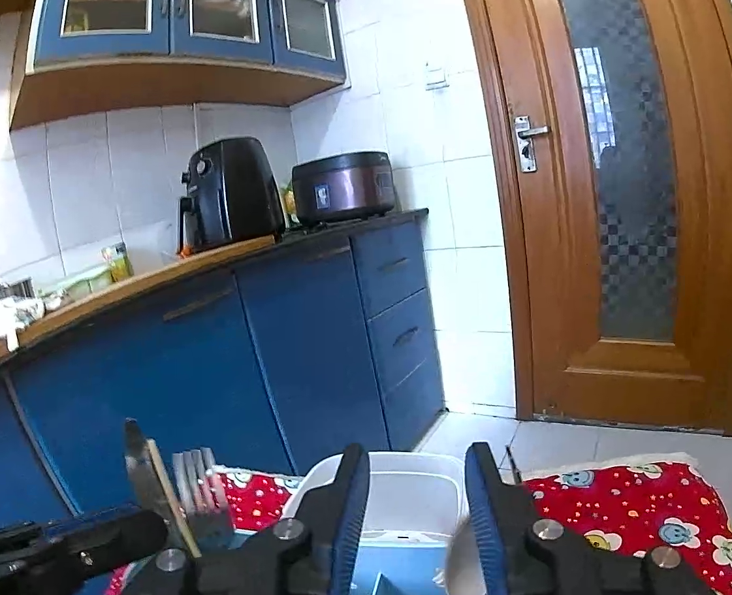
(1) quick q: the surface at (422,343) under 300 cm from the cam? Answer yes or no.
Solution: yes
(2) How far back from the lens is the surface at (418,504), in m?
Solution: 0.30 m
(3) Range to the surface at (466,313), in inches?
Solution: 54 in
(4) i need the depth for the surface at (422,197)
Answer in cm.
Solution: 134 cm
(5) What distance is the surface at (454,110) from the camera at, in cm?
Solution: 118 cm
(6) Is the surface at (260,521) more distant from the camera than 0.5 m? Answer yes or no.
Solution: no
